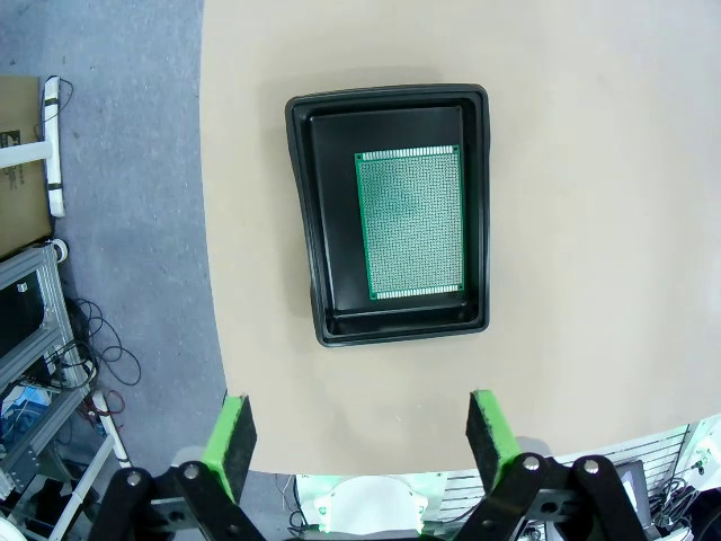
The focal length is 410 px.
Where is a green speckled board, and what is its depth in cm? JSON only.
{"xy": [409, 186], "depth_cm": 30.2}
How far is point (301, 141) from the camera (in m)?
0.26
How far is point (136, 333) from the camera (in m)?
1.31
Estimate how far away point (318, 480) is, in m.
0.58
